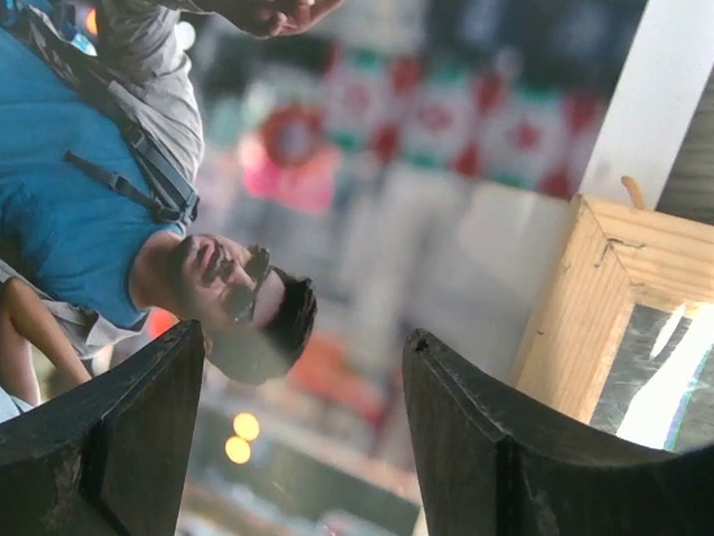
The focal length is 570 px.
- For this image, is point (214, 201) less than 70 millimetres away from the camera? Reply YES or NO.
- NO
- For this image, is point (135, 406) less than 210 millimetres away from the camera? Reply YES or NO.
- YES
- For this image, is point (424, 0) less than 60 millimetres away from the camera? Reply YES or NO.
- NO
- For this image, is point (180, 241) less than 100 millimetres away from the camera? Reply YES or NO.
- NO
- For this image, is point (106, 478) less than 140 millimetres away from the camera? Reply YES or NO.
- YES
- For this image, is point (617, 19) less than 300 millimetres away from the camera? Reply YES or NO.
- YES
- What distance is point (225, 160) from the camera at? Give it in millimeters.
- Close to 151 millimetres.
